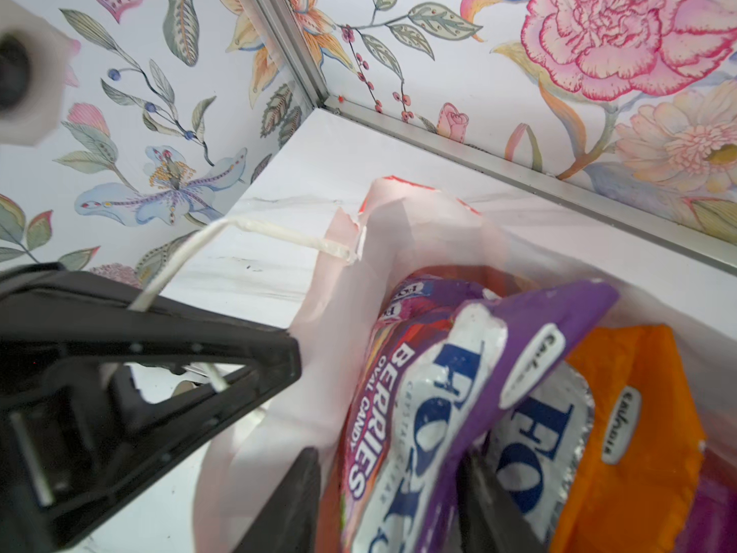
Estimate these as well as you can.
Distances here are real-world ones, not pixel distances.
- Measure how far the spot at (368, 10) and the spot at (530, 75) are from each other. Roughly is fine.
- 21cm
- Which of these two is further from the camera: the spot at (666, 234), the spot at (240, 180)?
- the spot at (240, 180)
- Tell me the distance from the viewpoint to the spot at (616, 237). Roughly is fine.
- 34cm
